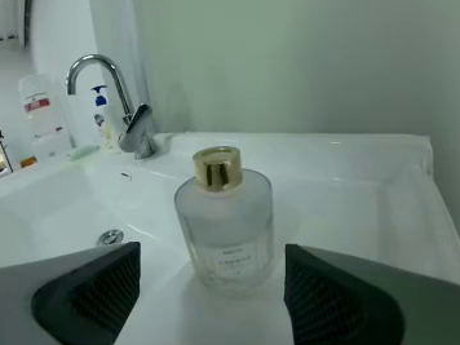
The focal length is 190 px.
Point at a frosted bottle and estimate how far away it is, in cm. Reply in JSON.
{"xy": [225, 216], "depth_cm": 10.5}
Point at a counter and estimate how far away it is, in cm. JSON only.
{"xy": [379, 197], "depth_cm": 17.0}
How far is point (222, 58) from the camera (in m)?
0.44
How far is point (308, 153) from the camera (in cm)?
27.2
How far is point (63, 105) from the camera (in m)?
1.25
